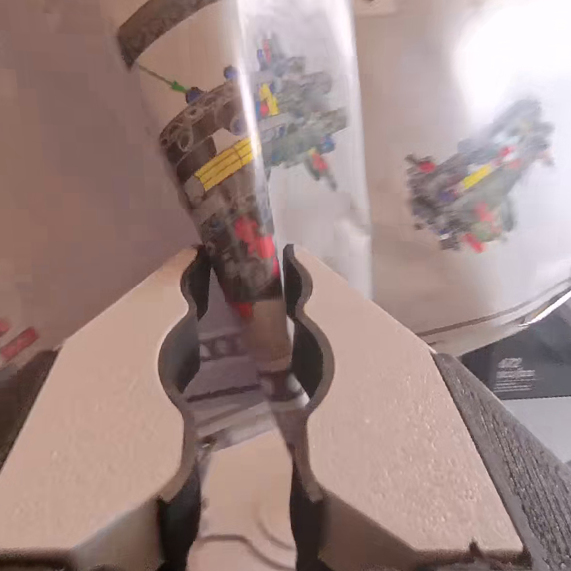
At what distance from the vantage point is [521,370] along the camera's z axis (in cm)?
48.7

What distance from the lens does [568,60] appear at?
13.74 inches

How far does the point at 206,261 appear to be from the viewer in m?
0.126

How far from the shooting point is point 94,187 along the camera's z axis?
178mm

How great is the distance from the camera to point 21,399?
0.081m

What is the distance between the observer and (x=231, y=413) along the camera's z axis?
0.670 feet
